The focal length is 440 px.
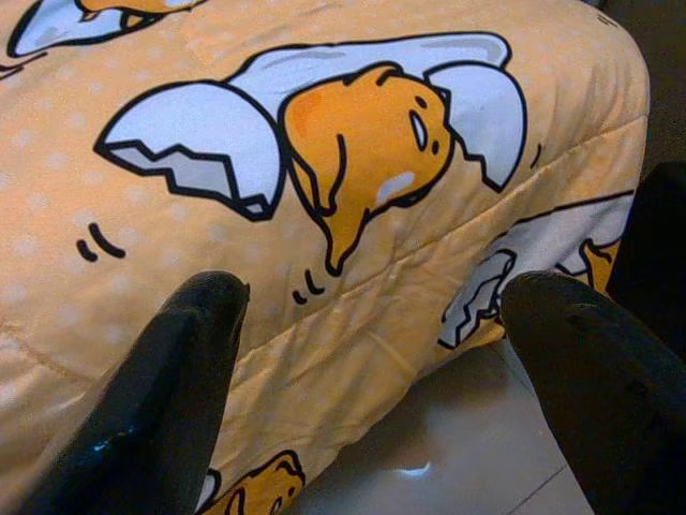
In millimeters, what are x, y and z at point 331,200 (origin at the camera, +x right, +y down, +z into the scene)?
(-6, -37, 305)

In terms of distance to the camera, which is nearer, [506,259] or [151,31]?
[151,31]

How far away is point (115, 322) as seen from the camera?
0.793 feet

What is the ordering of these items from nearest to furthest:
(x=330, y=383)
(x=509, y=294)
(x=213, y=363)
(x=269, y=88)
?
(x=213, y=363) → (x=509, y=294) → (x=269, y=88) → (x=330, y=383)

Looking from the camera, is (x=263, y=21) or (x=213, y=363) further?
(x=263, y=21)

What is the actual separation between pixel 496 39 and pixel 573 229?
20.5cm

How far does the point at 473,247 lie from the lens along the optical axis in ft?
1.273

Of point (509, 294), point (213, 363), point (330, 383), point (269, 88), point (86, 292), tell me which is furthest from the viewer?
point (330, 383)

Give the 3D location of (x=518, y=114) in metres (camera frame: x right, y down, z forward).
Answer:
(0.151, -0.119, 0.368)

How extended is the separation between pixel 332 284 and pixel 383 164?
3.82 inches

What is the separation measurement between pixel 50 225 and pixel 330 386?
24.9cm

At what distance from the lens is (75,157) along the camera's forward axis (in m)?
0.247

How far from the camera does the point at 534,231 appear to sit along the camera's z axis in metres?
0.441

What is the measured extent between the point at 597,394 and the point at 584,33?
47.3 cm

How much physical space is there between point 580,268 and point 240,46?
409 mm

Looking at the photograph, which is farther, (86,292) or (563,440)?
(86,292)

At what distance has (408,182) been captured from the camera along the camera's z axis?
13.07 inches

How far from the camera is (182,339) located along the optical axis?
2.74 inches

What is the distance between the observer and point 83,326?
235mm

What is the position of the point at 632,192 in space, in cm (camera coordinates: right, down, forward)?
(31.2, -6.5, 46.0)

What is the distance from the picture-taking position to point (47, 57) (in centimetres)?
28.9

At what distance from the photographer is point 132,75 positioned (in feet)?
0.957

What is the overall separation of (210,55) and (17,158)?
148mm
